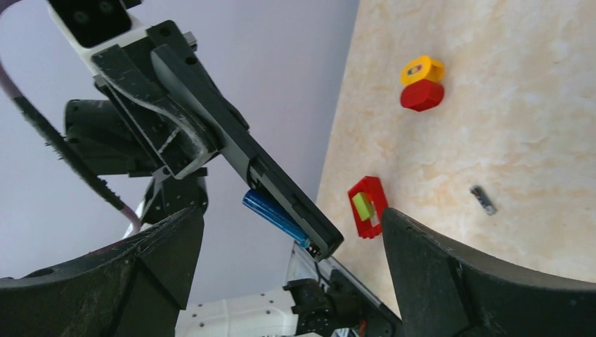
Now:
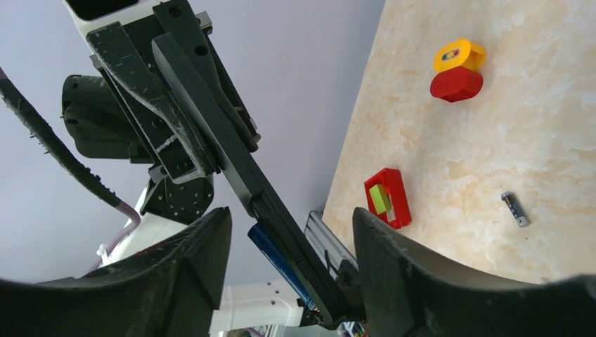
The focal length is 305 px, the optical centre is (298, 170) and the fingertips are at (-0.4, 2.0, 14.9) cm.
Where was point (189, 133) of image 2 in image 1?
[191, 121]
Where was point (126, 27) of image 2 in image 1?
[124, 49]
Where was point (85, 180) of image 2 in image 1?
[93, 183]
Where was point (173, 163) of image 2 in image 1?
[175, 162]
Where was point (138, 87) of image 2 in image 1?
[141, 94]
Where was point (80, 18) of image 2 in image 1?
[82, 47]
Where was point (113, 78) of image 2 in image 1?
[116, 92]
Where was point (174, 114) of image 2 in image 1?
[176, 109]
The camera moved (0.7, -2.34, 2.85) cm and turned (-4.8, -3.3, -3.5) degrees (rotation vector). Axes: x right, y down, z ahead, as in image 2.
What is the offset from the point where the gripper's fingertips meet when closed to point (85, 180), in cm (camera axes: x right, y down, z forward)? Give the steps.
In image 1: (93, 183)
Lens distortion: small
Without the rotation = (93, 183) rotated by (4.8, 3.3, 3.5) degrees = (118, 146)
Parallax in y = 146 - 180 = -34 px
Pixels from centre = 146 - 170 = -24 px
Depth = (focal length × move down - pixels from centre × move ahead) / parallax = (305 × (-2.34) - (-24) × 2.85) / (-34) = (-713.7 - (-68.4)) / (-34) = -645.3 / (-34) = 19.0 cm
Right of the camera = (x - centre x) × depth / focal length = (85 - 298) × 19.0 / 305 = -13.3 cm
Down from the camera = (y - centre y) × depth / focal length = (180 - 170) × 19.0 / 305 = 0.6 cm
Offset = (right, down, depth) - fingertips = (-13.3, 0.6, 19.0) - (-0.4, 2.0, 14.9) = (-12.9, -1.4, 4.1) cm
Between the fingers? no
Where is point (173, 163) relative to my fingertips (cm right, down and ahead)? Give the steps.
In image 1: (175, 162)
Lens distortion: small
Without the rotation = (175, 162) rotated by (4.8, 3.3, 3.5) degrees = (196, 130)
Parallax in y = 130 - 163 = -33 px
Pixels from centre = 130 - 170 = -40 px
Depth = (focal length × move down - pixels from centre × move ahead) / parallax = (305 × (-2.34) - (-40) × 2.85) / (-33) = (-713.7 - (-114)) / (-33) = -599.7 / (-33) = 18.2 cm
Right of the camera = (x - centre x) × depth / focal length = (173 - 298) × 18.2 / 305 = -7.5 cm
Down from the camera = (y - centre y) × depth / focal length = (163 - 170) × 18.2 / 305 = -0.4 cm
Offset = (right, down, depth) - fingertips = (-7.5, -0.4, 18.2) - (-0.4, 2.0, 14.9) = (-7.1, -2.4, 3.3) cm
Between the fingers? no
